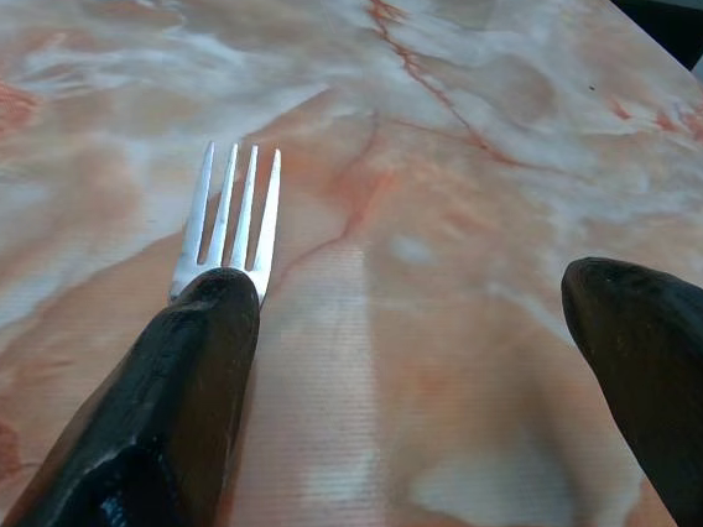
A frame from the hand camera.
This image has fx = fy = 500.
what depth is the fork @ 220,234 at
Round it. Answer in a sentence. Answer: Relative to the camera, the fork @ 220,234 sits at a depth of 14 cm.
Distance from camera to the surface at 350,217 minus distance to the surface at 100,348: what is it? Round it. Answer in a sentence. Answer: Compared with the surface at 100,348, the surface at 350,217 is farther from the lens by 4 cm.
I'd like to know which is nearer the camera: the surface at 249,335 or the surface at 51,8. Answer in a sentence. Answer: The surface at 249,335 and the surface at 51,8 differ in depth, and the closer of them is the surface at 249,335.
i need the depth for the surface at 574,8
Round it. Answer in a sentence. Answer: Relative to the camera, the surface at 574,8 sits at a depth of 35 cm.
